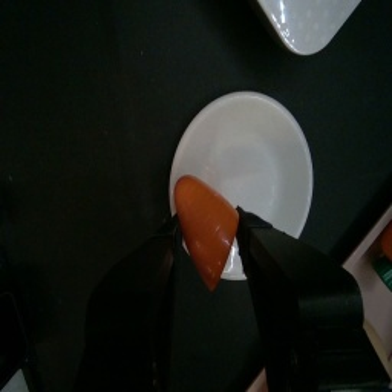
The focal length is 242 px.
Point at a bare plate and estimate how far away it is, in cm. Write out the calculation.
Pixel: (278, 153)
Edge pixels: (180, 146), (311, 171)
Apparent size = √((311 − 180)² + (171 − 146)²) = 133 px
Physical size ≈ 9.6 cm
Distance from the camera = focal length × physical size / apparent size = 242 × 9.6 / 133 = 17.5 cm
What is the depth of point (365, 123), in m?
0.184
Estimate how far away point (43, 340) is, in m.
0.190
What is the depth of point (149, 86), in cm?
16.8
